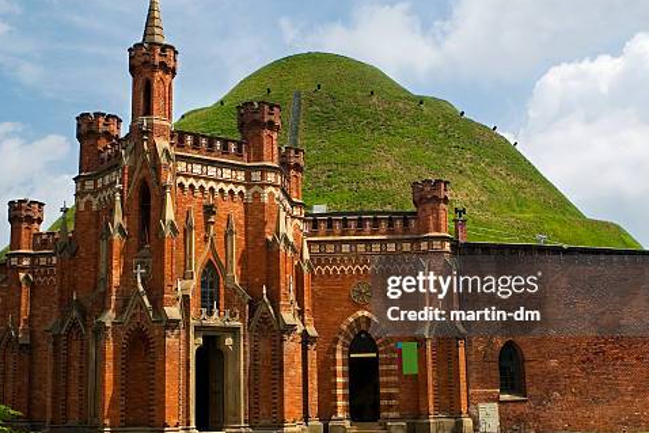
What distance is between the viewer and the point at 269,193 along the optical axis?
34225 millimetres

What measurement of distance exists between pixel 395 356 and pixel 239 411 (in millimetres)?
9338

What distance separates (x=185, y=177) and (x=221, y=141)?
7.55 feet

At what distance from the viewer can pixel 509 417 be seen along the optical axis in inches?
1568

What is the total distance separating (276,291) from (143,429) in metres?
6.78

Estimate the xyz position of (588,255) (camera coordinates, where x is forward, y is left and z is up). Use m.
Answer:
(41.67, -11.85, -1.76)

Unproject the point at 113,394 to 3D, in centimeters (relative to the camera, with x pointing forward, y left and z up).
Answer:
(3029, 699, -589)

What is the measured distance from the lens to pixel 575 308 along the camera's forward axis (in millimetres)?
40798

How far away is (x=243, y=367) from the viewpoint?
107ft

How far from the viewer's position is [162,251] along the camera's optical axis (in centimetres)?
3054

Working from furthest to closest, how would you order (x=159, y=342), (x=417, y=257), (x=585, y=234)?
(x=585, y=234)
(x=417, y=257)
(x=159, y=342)

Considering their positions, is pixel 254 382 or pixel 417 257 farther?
pixel 417 257

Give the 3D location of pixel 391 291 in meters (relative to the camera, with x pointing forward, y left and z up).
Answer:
(39.66, -2.89, -3.21)

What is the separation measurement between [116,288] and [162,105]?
663 centimetres

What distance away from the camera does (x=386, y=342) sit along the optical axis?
3946 centimetres

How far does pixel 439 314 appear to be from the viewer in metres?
39.6

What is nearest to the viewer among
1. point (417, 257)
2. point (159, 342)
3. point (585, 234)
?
point (159, 342)

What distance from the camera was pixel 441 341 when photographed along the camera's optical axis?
3894 centimetres

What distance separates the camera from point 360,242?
40.4 m

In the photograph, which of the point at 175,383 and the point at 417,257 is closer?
the point at 175,383

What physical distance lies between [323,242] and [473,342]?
7.77 metres

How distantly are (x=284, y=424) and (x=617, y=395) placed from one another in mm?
16077

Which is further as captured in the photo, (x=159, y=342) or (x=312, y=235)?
(x=312, y=235)
